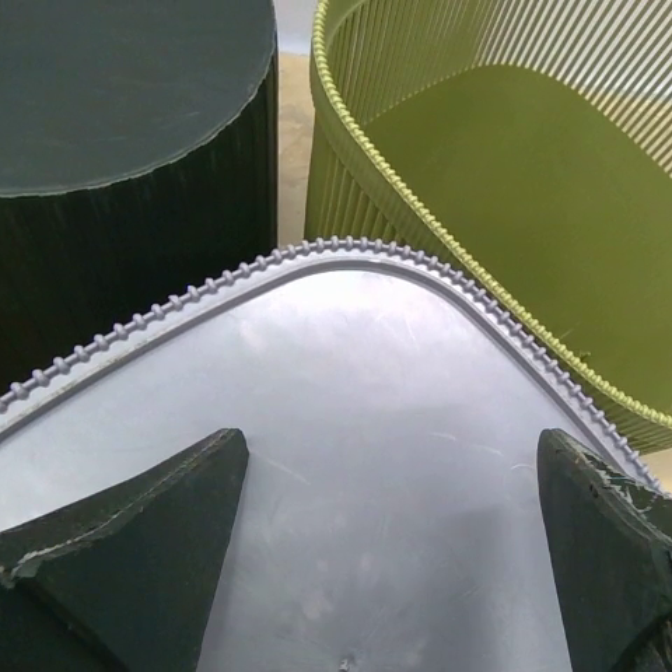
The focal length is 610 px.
[request] Do I correct left or right to get aligned with the green basket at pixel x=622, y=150?
a: left
b: right
[reply] b
[request] Check whether the black container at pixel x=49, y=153 lies right of the TCP.
a: Yes
b: No
[reply] b
[request] How much further along its pointing direction must the tool tip go to reach the level of the green basket?
a: 85.0 centimetres
b: 28.1 centimetres
c: 16.1 centimetres
d: 48.8 centimetres
[reply] b
